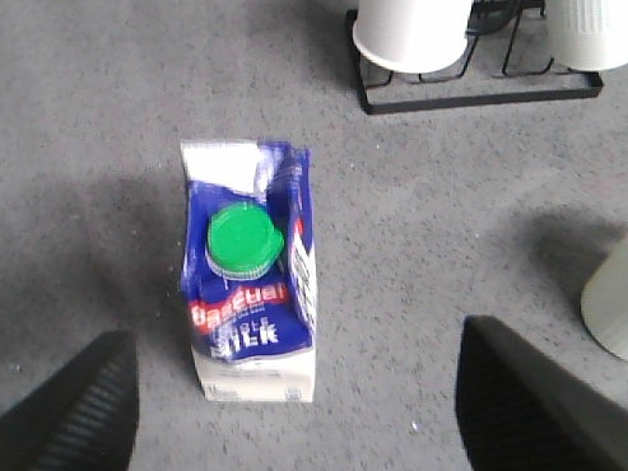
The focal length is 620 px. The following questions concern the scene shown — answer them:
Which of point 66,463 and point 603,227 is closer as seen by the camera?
point 66,463

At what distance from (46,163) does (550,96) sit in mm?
468

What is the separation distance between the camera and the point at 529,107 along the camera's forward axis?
0.595 metres

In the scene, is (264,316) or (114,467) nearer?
(114,467)

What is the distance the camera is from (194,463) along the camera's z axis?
42.5cm

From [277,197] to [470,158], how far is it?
12.17 inches

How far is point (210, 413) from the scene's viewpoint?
0.442 meters

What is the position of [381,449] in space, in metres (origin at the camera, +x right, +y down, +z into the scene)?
(0.046, 0.146, 0.435)

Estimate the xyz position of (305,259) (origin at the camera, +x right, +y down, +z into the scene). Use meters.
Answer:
(-0.004, 0.012, 0.309)

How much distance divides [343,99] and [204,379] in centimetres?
30.9

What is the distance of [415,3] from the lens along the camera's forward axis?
0.454 m

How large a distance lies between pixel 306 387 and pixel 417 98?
306 millimetres

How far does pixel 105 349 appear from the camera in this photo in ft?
0.343

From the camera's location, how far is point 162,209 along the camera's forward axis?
1.718 feet

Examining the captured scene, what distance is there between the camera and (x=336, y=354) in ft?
1.534

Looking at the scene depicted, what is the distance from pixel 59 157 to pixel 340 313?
28.2 cm

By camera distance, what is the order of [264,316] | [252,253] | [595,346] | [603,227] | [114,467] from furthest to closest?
[603,227] → [595,346] → [264,316] → [252,253] → [114,467]

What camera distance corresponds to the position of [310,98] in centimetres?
59.3

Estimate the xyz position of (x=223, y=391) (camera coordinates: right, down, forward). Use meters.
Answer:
(-0.060, 0.103, 0.422)

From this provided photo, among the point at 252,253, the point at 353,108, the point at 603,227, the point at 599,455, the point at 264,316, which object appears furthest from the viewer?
the point at 353,108

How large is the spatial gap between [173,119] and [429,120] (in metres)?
0.239

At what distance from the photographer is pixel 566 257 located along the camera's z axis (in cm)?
51.4

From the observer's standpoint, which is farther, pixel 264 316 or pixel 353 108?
pixel 353 108
